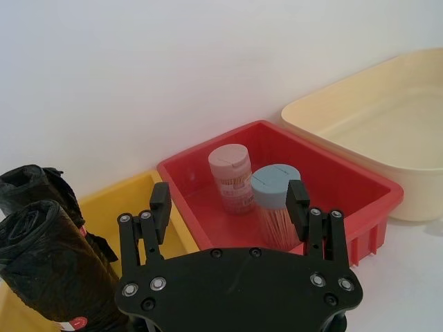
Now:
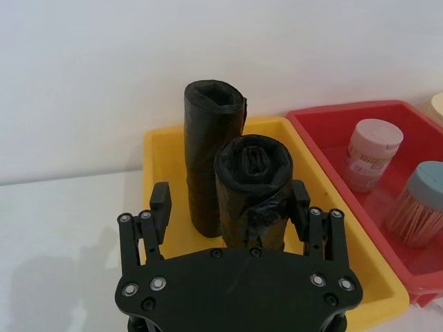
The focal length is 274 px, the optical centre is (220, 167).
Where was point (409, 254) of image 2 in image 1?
hidden
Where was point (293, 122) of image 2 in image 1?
[160, 173]
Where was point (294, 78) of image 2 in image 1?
[146, 134]
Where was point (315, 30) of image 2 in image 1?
[141, 91]
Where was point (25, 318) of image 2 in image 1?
out of view
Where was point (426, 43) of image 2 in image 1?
[247, 72]
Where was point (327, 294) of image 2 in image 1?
on the gripper
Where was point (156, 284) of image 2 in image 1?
on the gripper
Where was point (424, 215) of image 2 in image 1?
[273, 217]
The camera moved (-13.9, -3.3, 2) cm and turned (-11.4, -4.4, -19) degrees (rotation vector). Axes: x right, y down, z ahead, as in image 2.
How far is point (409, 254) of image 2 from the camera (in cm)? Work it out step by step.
Match in image 1: hidden, so can't triangulate
Depth ~ 29.8 cm
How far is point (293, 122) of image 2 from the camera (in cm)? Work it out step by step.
Match in image 1: (160, 173)
Lens distortion: small
Without the rotation = (160, 173) rotated by (11.4, 4.4, 19) degrees = (191, 102)
Parallax in x = 191 - 293 = -102 px
Pixels from centre = 191 - 220 = -29 px
Depth = (focal length * move right - pixels from centre * move ahead) / parallax = (274 * (-13.9) - (-29) * 2) / (-102) = (-3808.6 - (-58)) / (-102) = -3750.6 / (-102) = 36.8 cm
